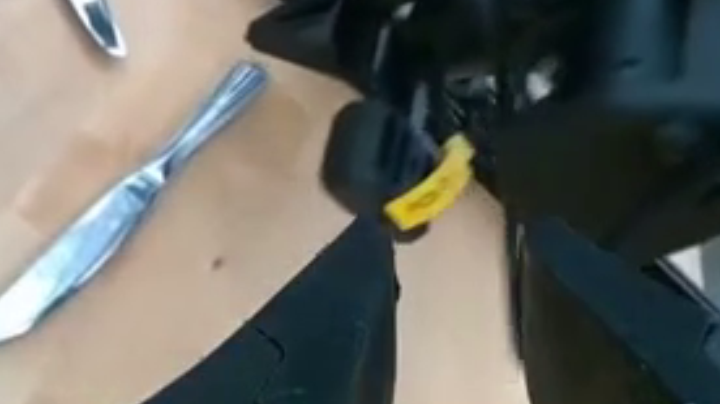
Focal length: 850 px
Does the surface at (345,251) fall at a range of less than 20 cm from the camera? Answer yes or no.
yes

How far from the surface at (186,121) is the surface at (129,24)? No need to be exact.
roughly 6 cm

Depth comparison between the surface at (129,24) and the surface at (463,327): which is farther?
the surface at (463,327)

